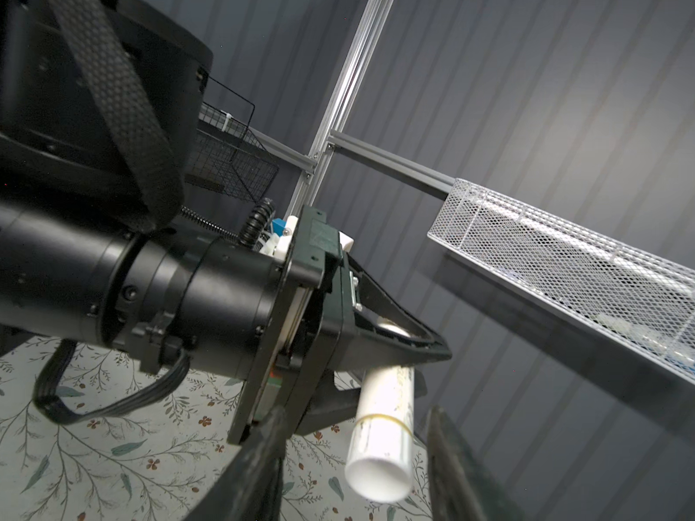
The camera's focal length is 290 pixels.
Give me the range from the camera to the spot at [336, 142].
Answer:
About 30.8 in
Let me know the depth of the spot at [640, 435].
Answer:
About 16.6 in
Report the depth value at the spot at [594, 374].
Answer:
About 18.0 in
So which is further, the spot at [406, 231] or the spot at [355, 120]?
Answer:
The spot at [355, 120]
